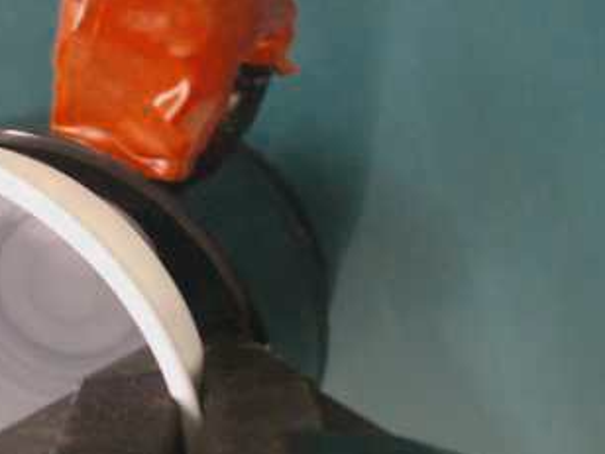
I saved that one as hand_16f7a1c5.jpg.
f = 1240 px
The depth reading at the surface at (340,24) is 21 cm.
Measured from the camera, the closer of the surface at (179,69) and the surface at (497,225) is the surface at (179,69).
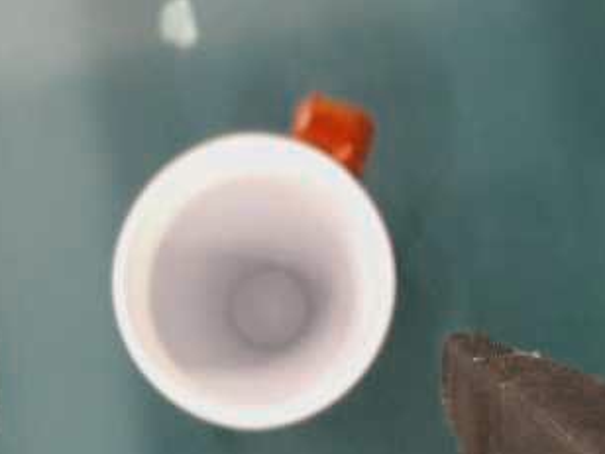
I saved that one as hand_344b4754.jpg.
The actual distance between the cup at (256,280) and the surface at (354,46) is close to 9 cm.
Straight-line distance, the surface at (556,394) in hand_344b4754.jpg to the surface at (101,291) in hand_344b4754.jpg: 35 cm.
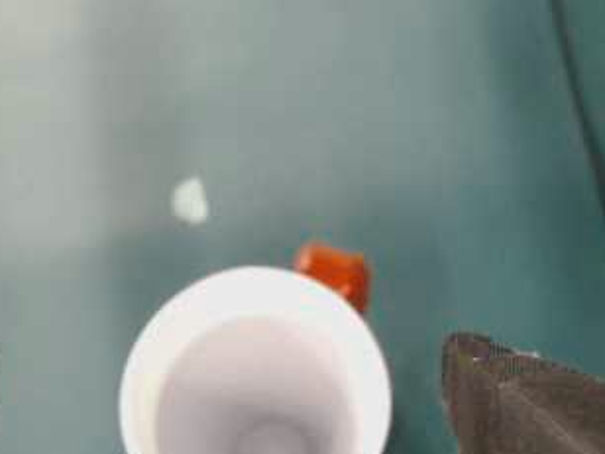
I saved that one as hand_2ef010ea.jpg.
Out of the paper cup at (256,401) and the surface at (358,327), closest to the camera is the surface at (358,327).
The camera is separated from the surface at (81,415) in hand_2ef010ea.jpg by 44 cm.
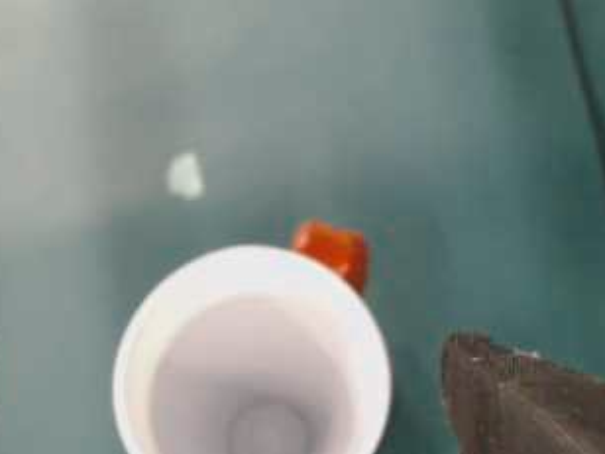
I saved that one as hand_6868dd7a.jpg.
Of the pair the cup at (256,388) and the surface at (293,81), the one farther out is the surface at (293,81).
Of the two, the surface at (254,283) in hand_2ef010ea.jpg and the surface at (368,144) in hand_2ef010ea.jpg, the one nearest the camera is the surface at (254,283) in hand_2ef010ea.jpg.
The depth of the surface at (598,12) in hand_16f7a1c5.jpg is 21 cm.
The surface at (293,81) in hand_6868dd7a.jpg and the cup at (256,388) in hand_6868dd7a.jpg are 13 cm apart.
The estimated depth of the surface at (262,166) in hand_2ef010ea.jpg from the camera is 48 cm.
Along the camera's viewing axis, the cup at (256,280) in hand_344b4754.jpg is 42 cm out.
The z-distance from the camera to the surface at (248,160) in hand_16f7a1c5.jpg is 21 cm.
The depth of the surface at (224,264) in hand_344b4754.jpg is 40 cm.
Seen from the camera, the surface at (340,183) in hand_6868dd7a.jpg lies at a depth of 46 cm.
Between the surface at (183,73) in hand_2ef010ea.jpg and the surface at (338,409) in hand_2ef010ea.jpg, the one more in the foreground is the surface at (338,409) in hand_2ef010ea.jpg.
